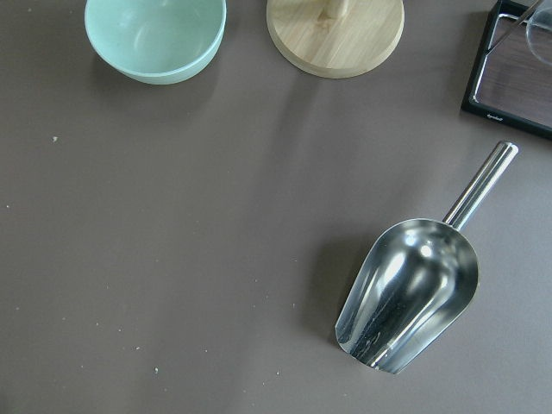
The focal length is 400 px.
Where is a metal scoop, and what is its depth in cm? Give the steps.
Position in the image: (415, 285)
Edges: (404, 221), (474, 291)
Span in pixels = sqrt((474 - 404)**2 + (291 - 221)**2) = 99 px
Real span ~ 8.6 cm
Depth = focal length * real span / span in pixels = 400 * 8.6 / 99 = 34.7 cm
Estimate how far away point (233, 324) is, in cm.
38.1
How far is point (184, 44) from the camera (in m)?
0.43
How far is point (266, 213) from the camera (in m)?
0.40
